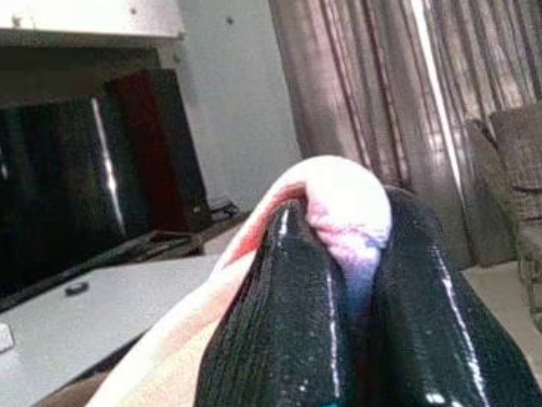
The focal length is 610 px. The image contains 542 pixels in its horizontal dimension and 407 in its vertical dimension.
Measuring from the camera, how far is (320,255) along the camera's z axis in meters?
0.074

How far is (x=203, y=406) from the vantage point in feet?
0.214

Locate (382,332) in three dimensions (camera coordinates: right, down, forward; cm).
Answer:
(1.3, 1.5, 7.0)

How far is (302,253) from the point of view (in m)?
0.073

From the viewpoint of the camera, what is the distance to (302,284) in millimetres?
69

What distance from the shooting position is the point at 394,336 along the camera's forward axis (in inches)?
2.60

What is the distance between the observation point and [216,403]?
0.209ft

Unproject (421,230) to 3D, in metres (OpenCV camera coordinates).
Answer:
(0.020, 0.003, 0.078)

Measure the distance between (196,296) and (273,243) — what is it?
0.046 m

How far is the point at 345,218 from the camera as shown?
7.8cm

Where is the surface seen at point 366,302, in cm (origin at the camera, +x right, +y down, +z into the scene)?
(1.2, 1.2, 7.6)

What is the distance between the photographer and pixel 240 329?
0.224 ft

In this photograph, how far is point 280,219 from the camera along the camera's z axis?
81 mm
